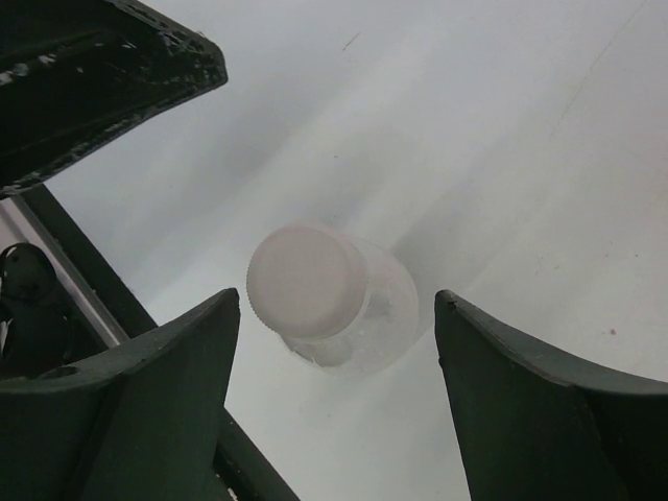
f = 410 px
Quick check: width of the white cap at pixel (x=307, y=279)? Somewhere near 3.4 cm.
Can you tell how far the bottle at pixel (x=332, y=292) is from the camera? Looks like 10.9 cm.
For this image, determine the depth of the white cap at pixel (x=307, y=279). I'd say 11.1 cm.
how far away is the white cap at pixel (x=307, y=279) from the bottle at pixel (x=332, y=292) Estimated: 0.8 cm.
